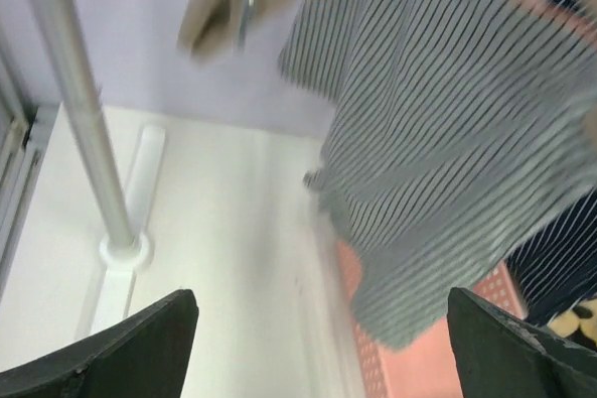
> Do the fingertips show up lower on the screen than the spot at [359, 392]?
no
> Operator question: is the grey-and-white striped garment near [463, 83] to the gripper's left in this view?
no
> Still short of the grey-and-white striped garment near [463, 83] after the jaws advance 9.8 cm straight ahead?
yes
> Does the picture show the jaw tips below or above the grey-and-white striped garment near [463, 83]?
below
